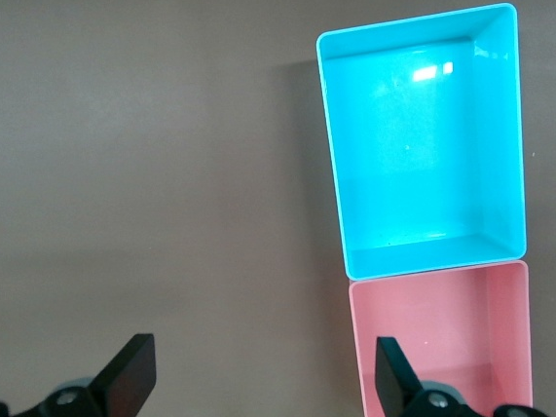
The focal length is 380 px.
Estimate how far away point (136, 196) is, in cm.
58.1
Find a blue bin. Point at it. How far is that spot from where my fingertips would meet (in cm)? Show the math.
Where the fingertips would meet: at (268, 345), depth ≈ 16.4 cm
Blue bin: at (422, 92), depth ≈ 54.5 cm
Forward = object depth - fingertip depth = 54.5 - 16.4 = 38.1 cm
Right of the fingertips ≈ 19.7 cm
Down from the fingertips ≈ -22.8 cm
Distance = √(forward² + right² + down²) = √(38.1² + 19.7² + (-22.8)²) = 48.6 cm
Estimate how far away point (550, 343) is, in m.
0.601
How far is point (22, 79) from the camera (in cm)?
55.5
